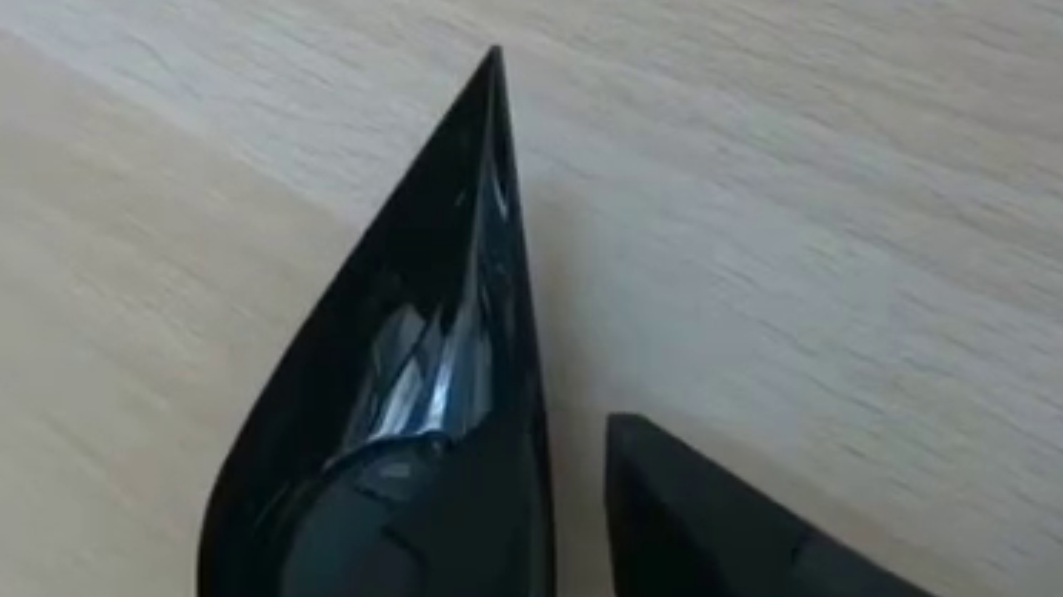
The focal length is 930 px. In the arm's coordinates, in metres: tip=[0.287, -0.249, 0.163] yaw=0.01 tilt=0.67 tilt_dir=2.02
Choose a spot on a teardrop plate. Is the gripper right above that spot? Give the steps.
Teardrop plate: at (404, 418)
Where the gripper would land: (596, 456)
Gap right in the picture ≈ -0.019 m
Gap up in the picture ≈ 0.003 m
Picture right, in the arm's axes = (cos(yaw), sin(yaw)) = (cos(0.01), sin(0.01)) = (1.000, 0.010)
Picture up, in the arm's axes = (-sin(yaw), cos(yaw)) = (-0.010, 1.000)
Move = gap right × picture right + gap up × picture up = -0.019 × (1.000, 0.010) + 0.003 × (-0.010, 1.000) = (-0.019, 0.003) m
Goal = tip + move = (0.287, -0.249) + (-0.019, 0.003) = (0.268, -0.246) m
Length of the move = √((-0.019)² + 0.003²) = 0.019 m
Lined up (within 0.02 m)? 0.019 < 0.02, so yes
